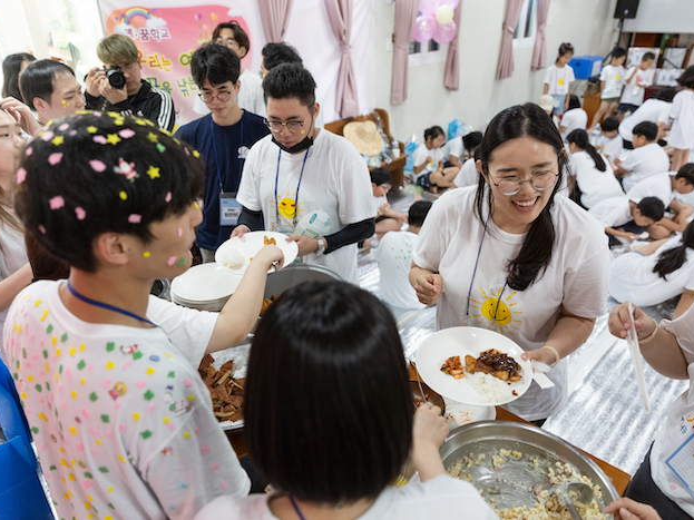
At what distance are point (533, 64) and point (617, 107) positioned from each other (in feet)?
7.01

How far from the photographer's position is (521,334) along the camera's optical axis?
1579 millimetres

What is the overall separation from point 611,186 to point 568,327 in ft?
13.1

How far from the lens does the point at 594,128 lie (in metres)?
9.64

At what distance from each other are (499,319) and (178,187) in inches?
47.7

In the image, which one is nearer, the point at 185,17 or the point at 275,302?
the point at 275,302

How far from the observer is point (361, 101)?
19.4ft

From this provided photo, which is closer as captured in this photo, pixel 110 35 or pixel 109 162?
pixel 109 162

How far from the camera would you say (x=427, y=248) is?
1.68m

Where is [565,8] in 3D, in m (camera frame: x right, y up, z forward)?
(4.51, 5.21, 9.21)

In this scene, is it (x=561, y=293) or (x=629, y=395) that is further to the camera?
(x=629, y=395)

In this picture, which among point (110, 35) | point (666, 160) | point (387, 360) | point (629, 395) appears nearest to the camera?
point (387, 360)

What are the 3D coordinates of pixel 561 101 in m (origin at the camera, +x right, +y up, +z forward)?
(4.10, 3.02, 8.49)

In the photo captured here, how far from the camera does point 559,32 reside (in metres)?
9.41

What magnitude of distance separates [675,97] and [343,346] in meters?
7.81

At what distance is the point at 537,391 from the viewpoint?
1.62m

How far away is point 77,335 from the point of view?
2.44 ft

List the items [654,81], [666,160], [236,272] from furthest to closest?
[654,81] > [666,160] > [236,272]

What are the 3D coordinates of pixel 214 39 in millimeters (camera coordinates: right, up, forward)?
(-1037, 1722, 3428)

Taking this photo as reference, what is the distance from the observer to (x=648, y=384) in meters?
2.89

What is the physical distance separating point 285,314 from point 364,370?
0.14m

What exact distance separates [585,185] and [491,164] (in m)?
4.13

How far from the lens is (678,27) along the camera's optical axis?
9971 mm
